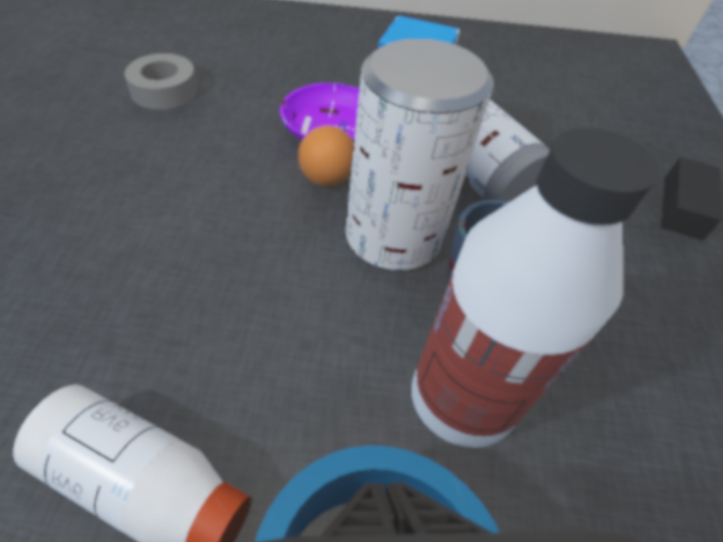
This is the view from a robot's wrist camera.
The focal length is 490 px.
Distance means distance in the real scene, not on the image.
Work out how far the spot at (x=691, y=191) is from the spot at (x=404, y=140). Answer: around 0.248 m
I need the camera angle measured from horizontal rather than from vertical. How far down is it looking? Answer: around 50 deg
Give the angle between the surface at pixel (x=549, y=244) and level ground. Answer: around 63 deg
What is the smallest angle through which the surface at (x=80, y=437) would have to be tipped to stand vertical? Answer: around 87 deg
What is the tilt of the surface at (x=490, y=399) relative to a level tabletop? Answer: around 90 deg
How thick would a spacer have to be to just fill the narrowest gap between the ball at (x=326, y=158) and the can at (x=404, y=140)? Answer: around 0.021 m
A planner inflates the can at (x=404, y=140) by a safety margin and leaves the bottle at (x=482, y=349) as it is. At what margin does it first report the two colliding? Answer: around 0.060 m
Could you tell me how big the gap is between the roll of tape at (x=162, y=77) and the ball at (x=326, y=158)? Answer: around 0.136 m
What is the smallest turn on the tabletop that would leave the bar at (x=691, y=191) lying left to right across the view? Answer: around 67 deg
